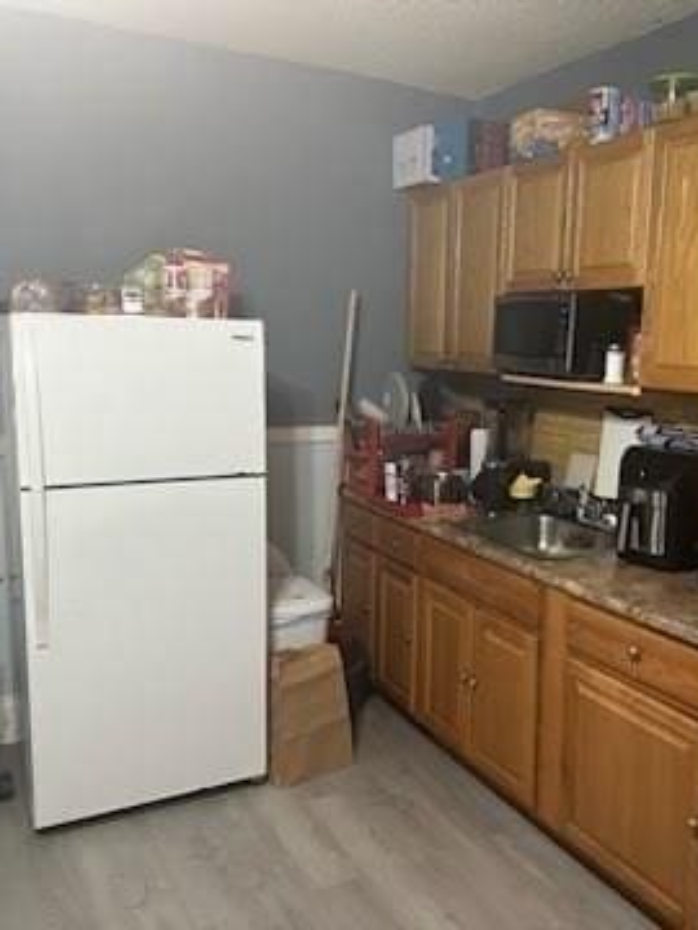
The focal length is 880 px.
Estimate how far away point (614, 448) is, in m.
3.114
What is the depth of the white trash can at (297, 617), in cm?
310.9
